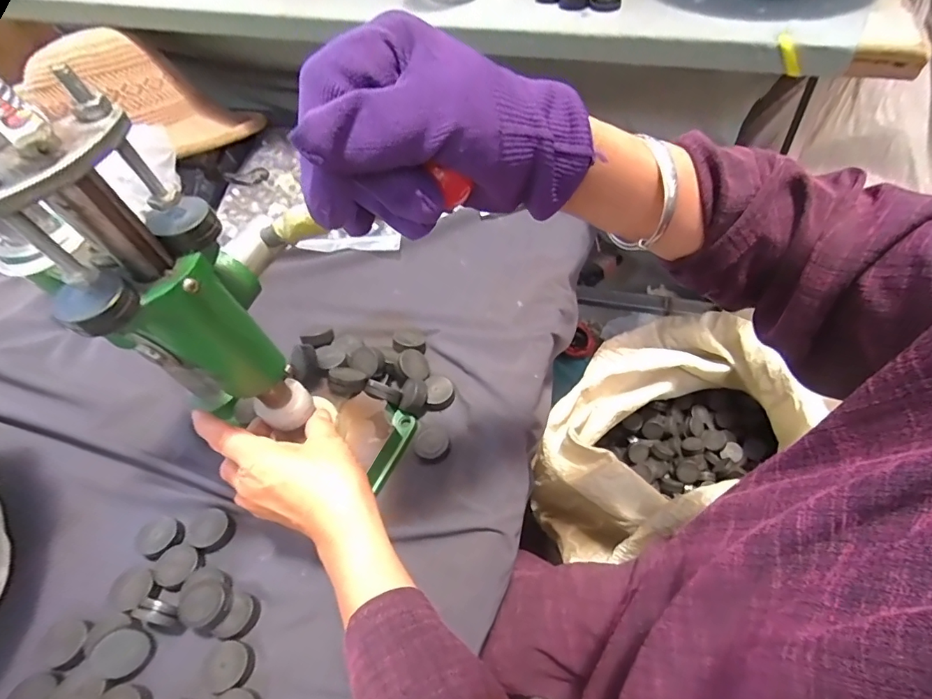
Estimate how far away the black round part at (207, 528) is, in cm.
39.7
